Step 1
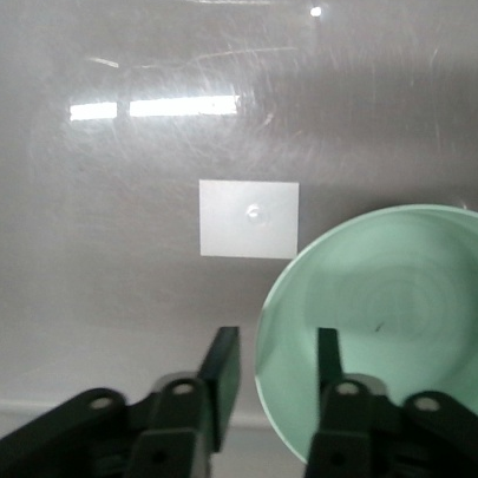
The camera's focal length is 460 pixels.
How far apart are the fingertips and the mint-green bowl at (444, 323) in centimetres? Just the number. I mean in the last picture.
9.1
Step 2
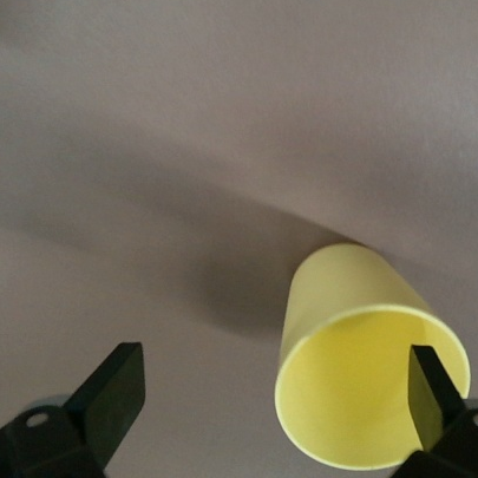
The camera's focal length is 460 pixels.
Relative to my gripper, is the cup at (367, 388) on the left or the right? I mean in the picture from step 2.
right
